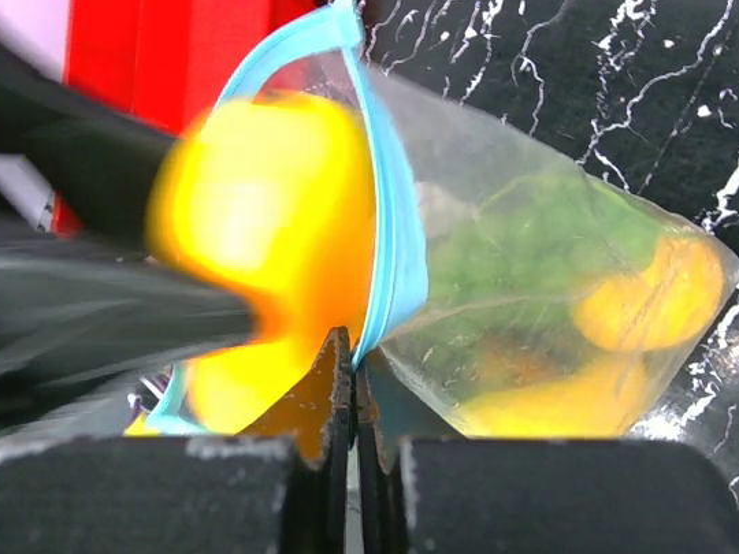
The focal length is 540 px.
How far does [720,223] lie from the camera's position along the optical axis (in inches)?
12.21

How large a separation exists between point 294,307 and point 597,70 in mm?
310

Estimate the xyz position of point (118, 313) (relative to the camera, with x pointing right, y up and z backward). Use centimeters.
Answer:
(-5.9, -0.9, -12.3)

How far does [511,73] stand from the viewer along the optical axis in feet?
1.248

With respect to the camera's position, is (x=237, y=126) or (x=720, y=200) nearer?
(x=237, y=126)

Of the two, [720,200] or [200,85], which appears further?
[200,85]

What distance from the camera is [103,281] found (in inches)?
4.63

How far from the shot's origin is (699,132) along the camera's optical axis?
0.318 metres

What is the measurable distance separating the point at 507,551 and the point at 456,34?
1.402 ft

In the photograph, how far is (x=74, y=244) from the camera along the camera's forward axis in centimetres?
12.4

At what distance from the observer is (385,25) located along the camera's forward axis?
1.440 feet

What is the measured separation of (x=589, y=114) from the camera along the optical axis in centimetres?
35.1

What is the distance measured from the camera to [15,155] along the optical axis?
16.0cm

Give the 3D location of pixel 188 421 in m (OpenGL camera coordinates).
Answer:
(-0.065, -0.052, -0.189)

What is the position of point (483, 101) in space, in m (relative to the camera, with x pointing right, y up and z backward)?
(0.083, 0.127, -0.390)

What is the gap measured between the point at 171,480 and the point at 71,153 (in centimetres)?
15.7

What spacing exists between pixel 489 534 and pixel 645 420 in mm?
343

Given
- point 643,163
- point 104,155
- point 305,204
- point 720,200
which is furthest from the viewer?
point 643,163

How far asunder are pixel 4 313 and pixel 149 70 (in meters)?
0.563

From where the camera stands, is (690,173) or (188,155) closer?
(188,155)

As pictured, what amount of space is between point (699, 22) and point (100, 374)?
1.212 feet

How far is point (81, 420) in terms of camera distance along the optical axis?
63.8cm

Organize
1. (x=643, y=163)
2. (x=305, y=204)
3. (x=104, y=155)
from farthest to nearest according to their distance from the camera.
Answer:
(x=643, y=163) → (x=104, y=155) → (x=305, y=204)
